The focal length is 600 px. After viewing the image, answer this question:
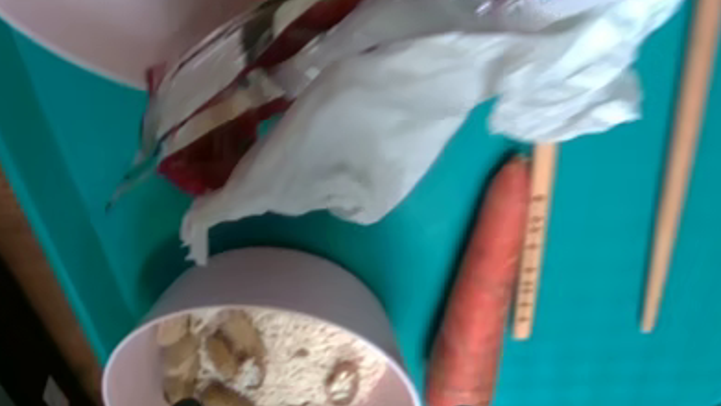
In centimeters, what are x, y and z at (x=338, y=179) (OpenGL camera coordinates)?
(-0.6, 0.6, -16.3)

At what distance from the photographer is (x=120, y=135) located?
20.9 cm

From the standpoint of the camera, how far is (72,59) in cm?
16.9

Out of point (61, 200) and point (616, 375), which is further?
point (616, 375)

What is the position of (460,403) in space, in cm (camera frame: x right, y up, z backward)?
(4.0, -8.1, -24.3)

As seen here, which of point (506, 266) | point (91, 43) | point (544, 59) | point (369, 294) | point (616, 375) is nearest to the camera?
point (544, 59)

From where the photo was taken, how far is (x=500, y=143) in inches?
8.08

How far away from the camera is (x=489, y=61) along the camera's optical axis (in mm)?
140

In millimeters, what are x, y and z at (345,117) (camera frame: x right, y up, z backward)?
(-4, 21, -147)

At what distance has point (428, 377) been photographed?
0.816ft

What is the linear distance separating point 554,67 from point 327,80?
0.054 meters

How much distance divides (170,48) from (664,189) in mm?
171

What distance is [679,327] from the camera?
0.255 meters

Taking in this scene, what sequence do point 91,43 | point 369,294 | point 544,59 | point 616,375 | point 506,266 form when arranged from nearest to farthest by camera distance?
point 544,59 < point 91,43 < point 506,266 < point 369,294 < point 616,375

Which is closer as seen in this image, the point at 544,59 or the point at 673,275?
the point at 544,59

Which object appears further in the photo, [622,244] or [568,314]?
[568,314]

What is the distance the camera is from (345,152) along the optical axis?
0.512 ft

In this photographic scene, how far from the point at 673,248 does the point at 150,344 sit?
20.5 cm

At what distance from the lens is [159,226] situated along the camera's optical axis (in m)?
0.230

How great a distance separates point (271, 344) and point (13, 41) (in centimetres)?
14.3

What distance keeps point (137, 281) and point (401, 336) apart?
115 millimetres

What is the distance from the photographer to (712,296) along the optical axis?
245 millimetres

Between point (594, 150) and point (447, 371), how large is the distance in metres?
0.101
